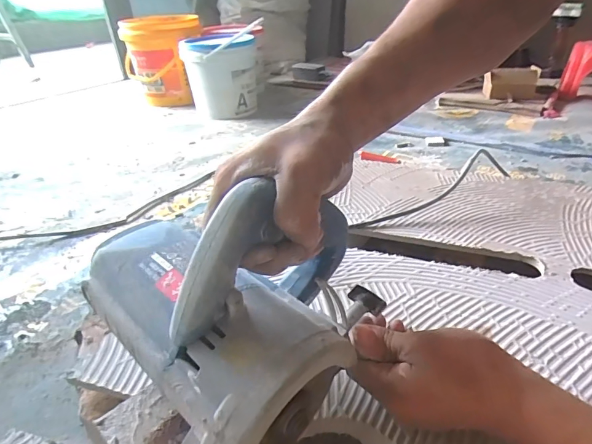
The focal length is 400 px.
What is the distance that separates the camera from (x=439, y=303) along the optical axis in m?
0.412

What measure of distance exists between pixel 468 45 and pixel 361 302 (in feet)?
0.716

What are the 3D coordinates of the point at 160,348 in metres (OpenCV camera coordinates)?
(-0.084, 0.079, 0.258)

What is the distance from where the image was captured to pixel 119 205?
0.754 metres

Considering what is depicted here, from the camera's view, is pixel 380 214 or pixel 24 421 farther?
pixel 380 214

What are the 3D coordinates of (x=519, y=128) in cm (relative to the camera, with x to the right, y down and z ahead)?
(58.7, -24.4, 101.4)

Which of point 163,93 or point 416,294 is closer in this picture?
point 416,294

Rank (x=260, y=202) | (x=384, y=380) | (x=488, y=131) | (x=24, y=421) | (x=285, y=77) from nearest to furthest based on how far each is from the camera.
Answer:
(x=260, y=202), (x=384, y=380), (x=24, y=421), (x=488, y=131), (x=285, y=77)

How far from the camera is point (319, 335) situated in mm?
252

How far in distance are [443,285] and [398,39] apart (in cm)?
26.6

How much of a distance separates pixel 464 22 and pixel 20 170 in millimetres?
920

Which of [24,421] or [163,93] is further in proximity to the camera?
[163,93]

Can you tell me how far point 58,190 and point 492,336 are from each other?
801mm

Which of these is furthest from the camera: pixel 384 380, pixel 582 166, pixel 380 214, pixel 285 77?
pixel 285 77

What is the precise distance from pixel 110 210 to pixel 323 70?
0.996m

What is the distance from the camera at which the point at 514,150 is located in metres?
0.884

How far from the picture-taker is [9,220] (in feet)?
2.373

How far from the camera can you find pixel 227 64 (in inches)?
42.42

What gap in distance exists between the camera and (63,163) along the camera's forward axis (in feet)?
3.012

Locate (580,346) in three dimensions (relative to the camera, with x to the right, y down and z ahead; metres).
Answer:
(0.264, 0.116, 0.353)

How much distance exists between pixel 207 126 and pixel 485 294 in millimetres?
878

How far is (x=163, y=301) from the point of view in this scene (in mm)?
272

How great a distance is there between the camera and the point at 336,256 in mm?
326
